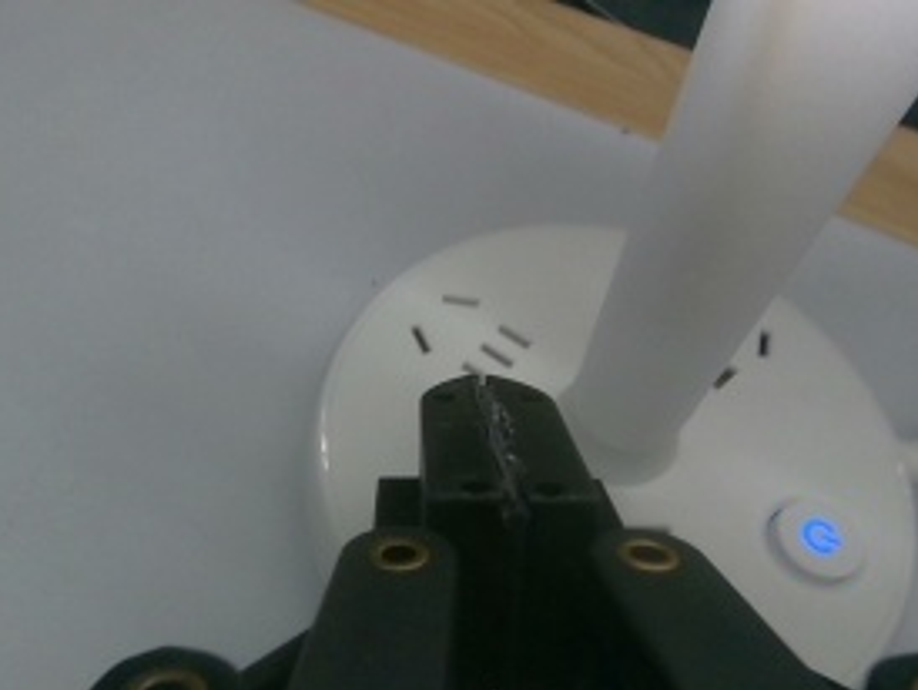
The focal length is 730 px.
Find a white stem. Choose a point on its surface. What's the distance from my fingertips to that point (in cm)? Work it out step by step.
Where the fingertips would meet: pixel (465, 443), depth ≈ 11.2 cm
White stem: pixel (772, 185), depth ≈ 7.9 cm
Ahead = object depth − fingertip depth = 7.9 − 11.2 = -3.3 cm
Right of the fingertips ≈ 3.1 cm
Down from the fingertips ≈ -3.0 cm
Straight-line distance = √(ahead² + right² + down²) = √((-3.3)² + 3.1² + (-3.0)²) = 5.4 cm
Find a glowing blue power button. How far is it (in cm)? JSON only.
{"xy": [812, 537], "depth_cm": 12.9}
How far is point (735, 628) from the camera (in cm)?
6.1
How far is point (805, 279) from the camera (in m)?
0.206
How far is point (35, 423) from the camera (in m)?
0.169
